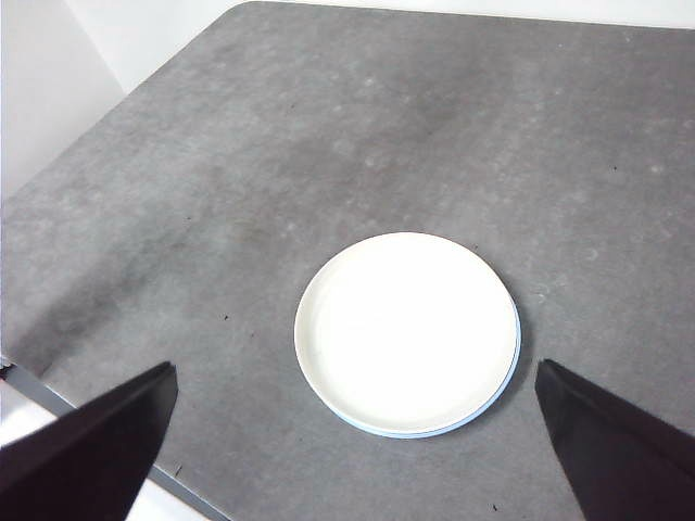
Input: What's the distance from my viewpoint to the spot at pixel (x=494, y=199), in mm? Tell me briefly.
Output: I'd say 553 millimeters.
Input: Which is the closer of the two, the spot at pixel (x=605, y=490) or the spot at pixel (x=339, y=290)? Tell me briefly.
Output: The spot at pixel (x=605, y=490) is nearer.
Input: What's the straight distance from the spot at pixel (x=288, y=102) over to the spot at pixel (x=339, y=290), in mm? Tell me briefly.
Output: My estimate is 374 millimeters.
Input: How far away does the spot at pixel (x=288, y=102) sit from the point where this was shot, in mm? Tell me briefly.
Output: It's roughly 750 millimeters from the lens.
